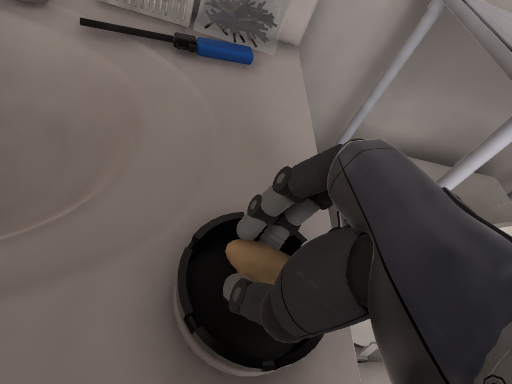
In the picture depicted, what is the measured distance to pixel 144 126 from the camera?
315 mm

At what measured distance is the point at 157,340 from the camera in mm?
201

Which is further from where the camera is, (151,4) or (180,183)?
(151,4)

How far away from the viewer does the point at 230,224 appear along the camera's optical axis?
234mm

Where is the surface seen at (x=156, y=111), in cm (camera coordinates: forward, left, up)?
(32.9, 10.0, 8.1)

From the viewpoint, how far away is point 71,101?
377 millimetres

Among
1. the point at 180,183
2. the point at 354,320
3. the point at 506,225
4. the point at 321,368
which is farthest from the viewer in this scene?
the point at 506,225

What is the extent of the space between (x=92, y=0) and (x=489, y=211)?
0.763 m

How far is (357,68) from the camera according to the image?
0.551 metres

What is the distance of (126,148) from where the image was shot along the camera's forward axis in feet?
1.021

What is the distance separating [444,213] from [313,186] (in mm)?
75

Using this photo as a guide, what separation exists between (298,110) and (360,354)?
1.882ft

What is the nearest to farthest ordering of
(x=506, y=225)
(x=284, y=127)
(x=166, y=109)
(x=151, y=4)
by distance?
1. (x=166, y=109)
2. (x=284, y=127)
3. (x=151, y=4)
4. (x=506, y=225)

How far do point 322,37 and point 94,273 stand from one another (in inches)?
18.32

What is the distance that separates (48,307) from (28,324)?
0.040 feet

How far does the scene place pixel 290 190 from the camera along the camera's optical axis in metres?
0.170

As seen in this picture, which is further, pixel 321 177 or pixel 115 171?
pixel 115 171

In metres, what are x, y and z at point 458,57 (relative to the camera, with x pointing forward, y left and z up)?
(0.539, -0.334, 0.222)

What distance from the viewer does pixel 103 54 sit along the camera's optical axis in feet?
1.173

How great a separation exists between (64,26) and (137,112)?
14.7 cm

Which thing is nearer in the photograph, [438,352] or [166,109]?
[438,352]

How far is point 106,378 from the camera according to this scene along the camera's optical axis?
0.182m

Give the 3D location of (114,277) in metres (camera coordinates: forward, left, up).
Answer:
(0.216, 0.093, -0.056)
